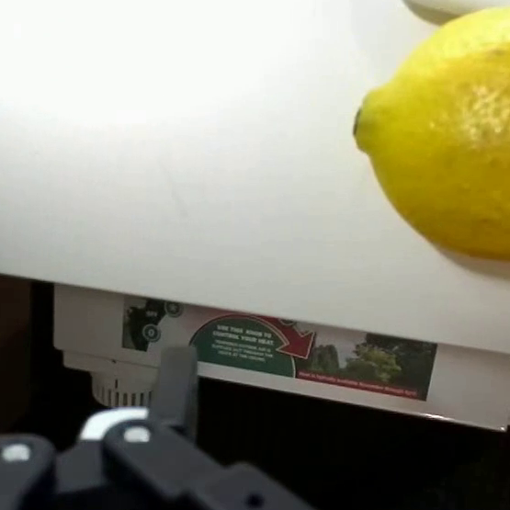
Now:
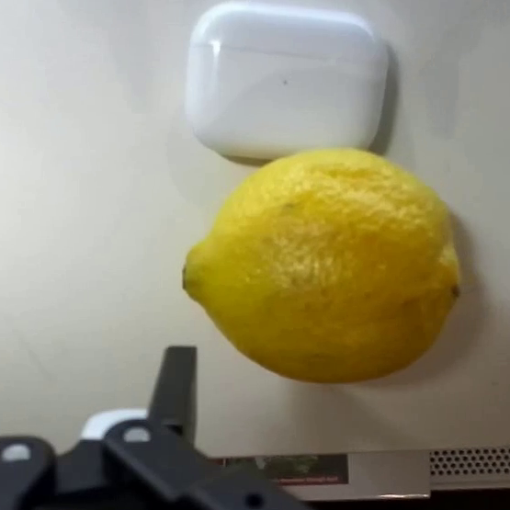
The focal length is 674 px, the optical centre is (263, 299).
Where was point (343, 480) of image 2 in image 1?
[421, 395]
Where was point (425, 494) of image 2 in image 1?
[501, 428]
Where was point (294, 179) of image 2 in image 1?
[507, 26]
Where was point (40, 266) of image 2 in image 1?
[200, 96]
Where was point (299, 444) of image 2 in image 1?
[419, 326]
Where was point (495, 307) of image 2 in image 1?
out of view
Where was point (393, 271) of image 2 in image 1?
out of view
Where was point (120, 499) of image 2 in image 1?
on the gripper
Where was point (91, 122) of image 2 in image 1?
out of view
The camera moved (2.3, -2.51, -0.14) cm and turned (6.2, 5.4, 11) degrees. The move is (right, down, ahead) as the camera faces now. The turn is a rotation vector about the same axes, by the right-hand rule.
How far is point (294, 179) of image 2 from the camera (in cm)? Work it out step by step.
Same point in image 1: (507, 26)
Lens distortion: small
Corrected for the turn = (507, 26) rotated by (-6.2, -5.4, -11) degrees = (384, 80)
Shift in y = 80 - 179 = -99 px
Pixels from centre = 80 - 299 = -219 px
Depth = (focal length * move down - pixels from centre * move ahead) / shift = (674 * (-2.51) - (-219) * (-0.14)) / (-99) = (-1691.74 - 30.66) / (-99) = -1722.4 / (-99) = 17.4 cm
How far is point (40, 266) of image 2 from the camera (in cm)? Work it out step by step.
Same point in image 1: (200, 96)
Lens distortion: small
Corrected for the turn = (200, 96) rotated by (-6.2, -5.4, -11) degrees = (107, 192)
Shift in y = 192 - 266 = -74 px
Pixels from centre = 192 - 299 = -107 px
Depth = (focal length * move down - pixels from centre * move ahead) / shift = (674 * (-2.51) - (-107) * (-0.14)) / (-74) = (-1691.74 - 14.98) / (-74) = -1706.72 / (-74) = 23.1 cm
